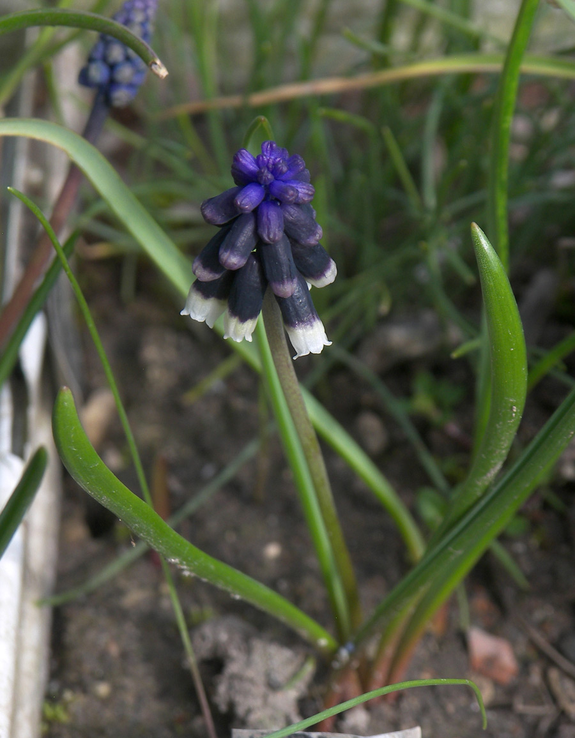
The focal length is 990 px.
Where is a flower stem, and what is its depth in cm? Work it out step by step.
Location: (309, 451)
Edges: (268, 288), (360, 622)
Size in the image = √((360 - 268)² + (622 - 288)²) = 346 px
Physical size ≈ 5.2 cm
Depth = focal length · physical size / size in the image = 990 · 5.2 / 346 = 14.9 cm
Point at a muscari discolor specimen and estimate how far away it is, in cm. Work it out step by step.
Location: (262, 250)
Edges: (250, 340), (267, 141)
Size in the image = √((267 - 250)² + (340 - 141)²) = 200 px
Physical size ≈ 2.5 cm
Depth = focal length · physical size / size in the image = 990 · 2.5 / 200 = 12.4 cm
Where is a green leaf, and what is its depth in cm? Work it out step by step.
Location: (499, 378)
Edges: (436, 539), (484, 234)
Size in the image = √((484 - 436)² + (539 - 234)²) = 309 px
Physical size ≈ 4.0 cm
Depth = focal length · physical size / size in the image = 990 · 4.0 / 309 = 12.8 cm
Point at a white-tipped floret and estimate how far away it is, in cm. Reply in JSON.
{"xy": [308, 338], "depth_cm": 13.0}
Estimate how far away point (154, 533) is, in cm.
13.1
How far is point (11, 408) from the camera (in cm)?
18.7
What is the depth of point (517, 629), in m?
0.19
